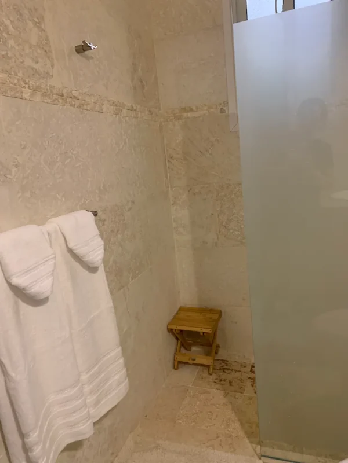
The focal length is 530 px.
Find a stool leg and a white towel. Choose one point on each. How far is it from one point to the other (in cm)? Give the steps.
Stool leg: at (213, 352), depth ≈ 261.4 cm
White towel: at (91, 326), depth ≈ 186.0 cm
Offset across the image ≈ 55.0 cm
Depth offset = 261.4 - 186.0 = 75.4 cm
Distance = sqrt(offset across the image^2 + depth offset^2) = sqrt(55.0^2 + 75.4^2) = 93.3 cm
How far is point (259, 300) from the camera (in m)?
2.050
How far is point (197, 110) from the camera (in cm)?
251.9
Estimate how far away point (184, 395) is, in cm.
250.2
